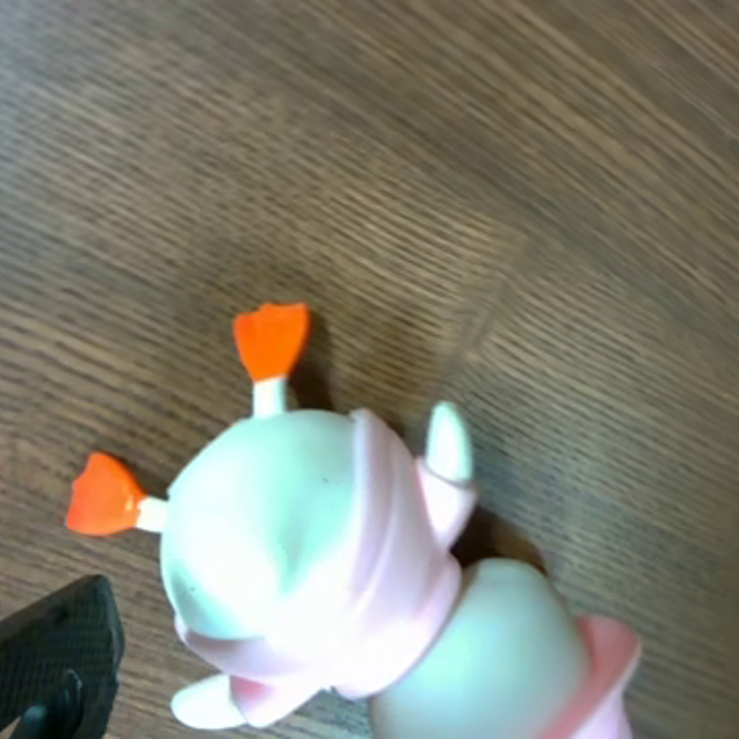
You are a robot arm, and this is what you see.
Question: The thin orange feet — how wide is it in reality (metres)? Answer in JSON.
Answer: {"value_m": 0.015}

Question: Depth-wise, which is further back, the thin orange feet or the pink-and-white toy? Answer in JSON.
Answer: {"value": "thin orange feet"}

